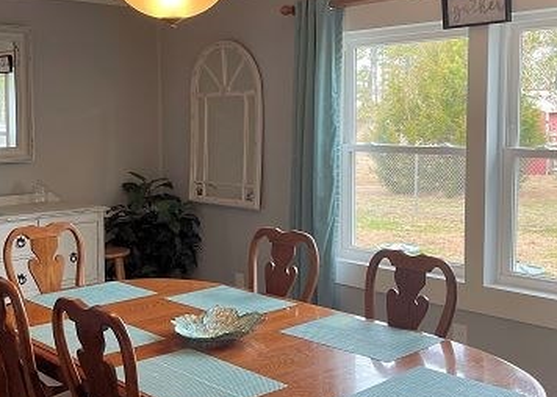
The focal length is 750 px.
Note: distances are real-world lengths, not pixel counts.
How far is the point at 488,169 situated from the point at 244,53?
1710 millimetres

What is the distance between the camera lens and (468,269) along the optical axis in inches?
145

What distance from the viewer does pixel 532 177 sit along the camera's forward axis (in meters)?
3.56

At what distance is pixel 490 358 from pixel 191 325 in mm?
919

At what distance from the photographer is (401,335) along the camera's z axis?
8.25 ft

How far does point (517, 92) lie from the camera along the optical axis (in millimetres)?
3570

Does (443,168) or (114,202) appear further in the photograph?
(114,202)

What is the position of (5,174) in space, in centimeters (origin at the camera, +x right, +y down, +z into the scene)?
(-167, -15, 449)

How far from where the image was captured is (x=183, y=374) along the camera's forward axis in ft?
6.83

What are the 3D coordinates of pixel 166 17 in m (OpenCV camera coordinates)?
(-0.36, -0.58, 2.39)

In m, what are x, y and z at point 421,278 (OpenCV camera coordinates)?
(0.49, 0.28, 2.65)

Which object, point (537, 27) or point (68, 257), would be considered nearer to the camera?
point (537, 27)

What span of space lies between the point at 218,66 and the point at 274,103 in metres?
0.55

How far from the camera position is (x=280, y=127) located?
14.6 ft

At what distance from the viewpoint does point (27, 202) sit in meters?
4.55

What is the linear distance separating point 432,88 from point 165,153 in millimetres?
2099

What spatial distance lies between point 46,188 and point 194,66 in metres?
1.25

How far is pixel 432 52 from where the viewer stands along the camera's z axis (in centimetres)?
388

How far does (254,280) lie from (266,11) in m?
1.90

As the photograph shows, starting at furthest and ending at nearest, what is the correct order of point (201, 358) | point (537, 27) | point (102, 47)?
1. point (102, 47)
2. point (537, 27)
3. point (201, 358)

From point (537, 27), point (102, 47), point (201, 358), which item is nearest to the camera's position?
point (201, 358)

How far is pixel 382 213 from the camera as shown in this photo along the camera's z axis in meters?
4.18

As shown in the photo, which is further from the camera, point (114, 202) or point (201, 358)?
point (114, 202)
